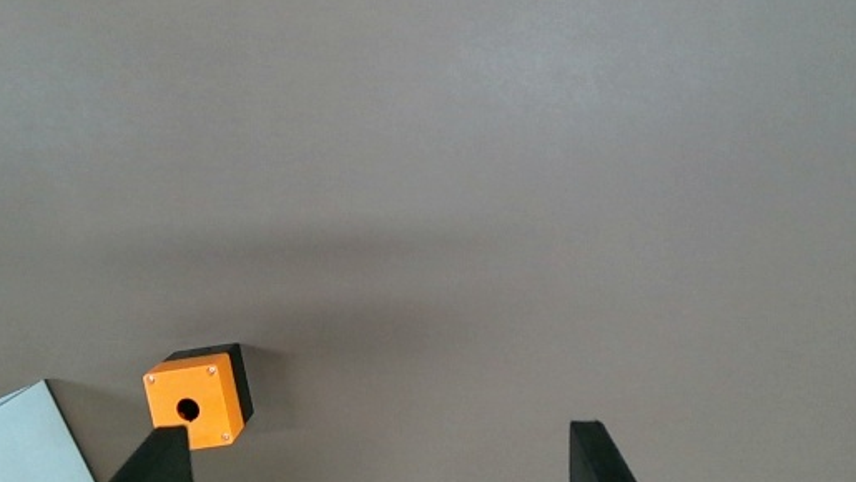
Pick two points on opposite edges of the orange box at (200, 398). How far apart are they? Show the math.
True span ≈ 8.9 cm
Edges: (150, 408), (248, 389)
Span in the image = sqrt((248 - 150)^2 + (408 - 389)^2) = 100 px
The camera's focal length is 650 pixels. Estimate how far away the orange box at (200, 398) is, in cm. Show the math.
Depth = focal length * true span / span in the image = 650 * 8.9 / 100 = 57.9 cm
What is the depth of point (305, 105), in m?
0.611
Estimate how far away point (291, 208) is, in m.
0.623
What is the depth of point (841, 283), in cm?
59.8
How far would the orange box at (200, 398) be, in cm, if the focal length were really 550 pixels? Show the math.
Depth = focal length * true span / span in the image = 550 * 8.9 / 100 = 49.0 cm
